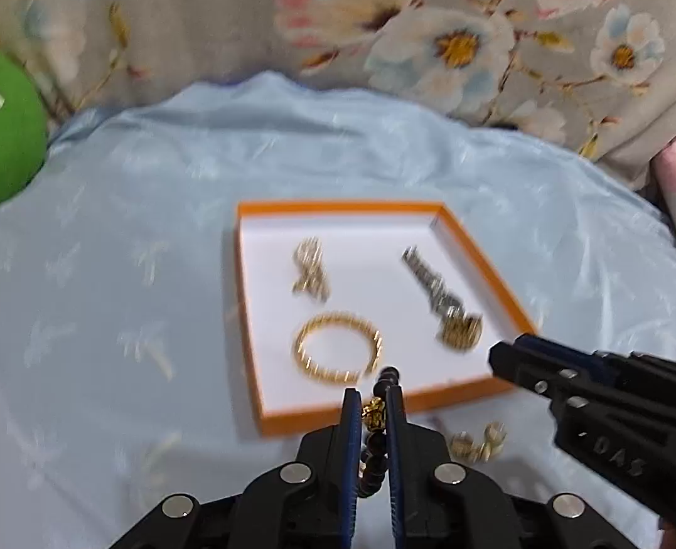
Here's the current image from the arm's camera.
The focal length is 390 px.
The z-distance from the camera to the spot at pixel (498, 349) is 18 centimeters.
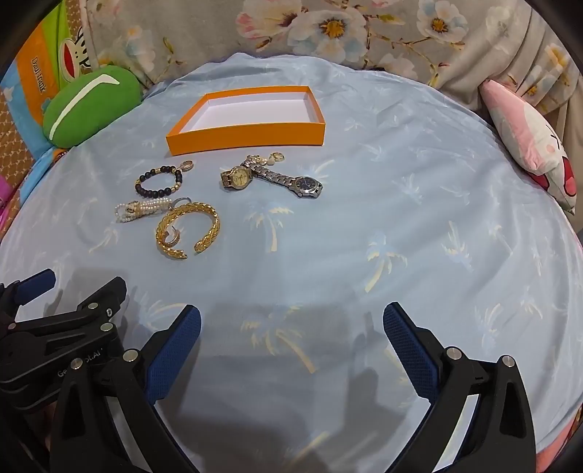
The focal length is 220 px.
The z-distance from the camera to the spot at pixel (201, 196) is 21 centimeters.
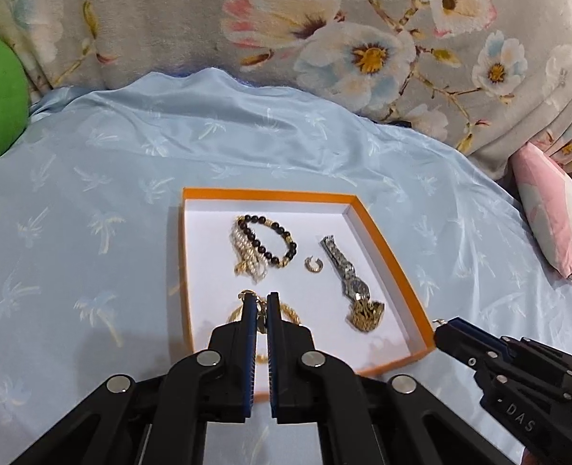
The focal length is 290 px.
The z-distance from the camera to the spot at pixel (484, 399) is 11 centimeters.
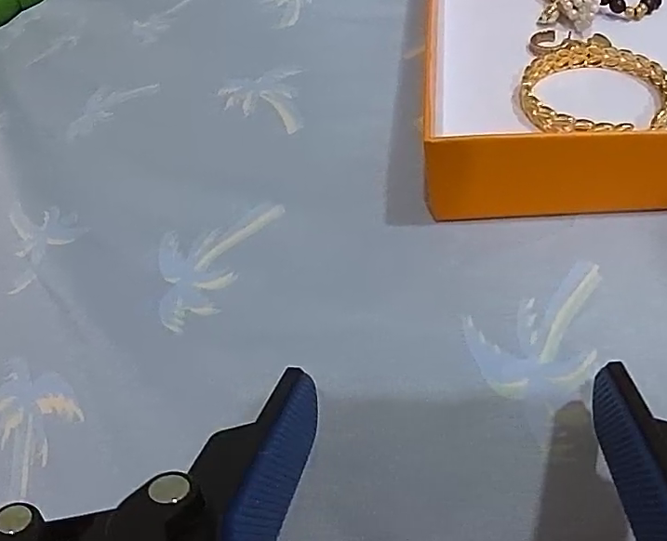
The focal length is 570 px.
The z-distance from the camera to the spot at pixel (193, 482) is 8 centimeters.
